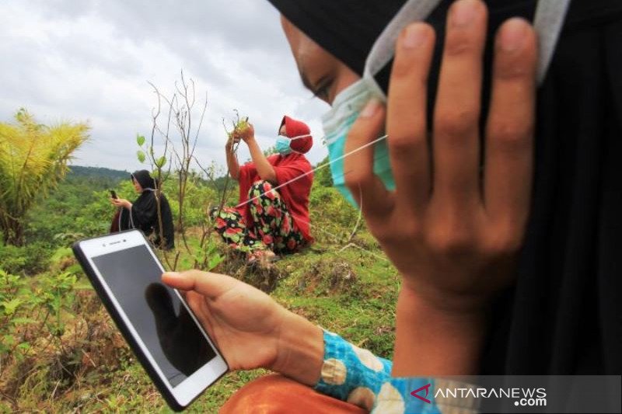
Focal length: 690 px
lens-to-blue face mask located at <340, 132> distance: 69.1 cm
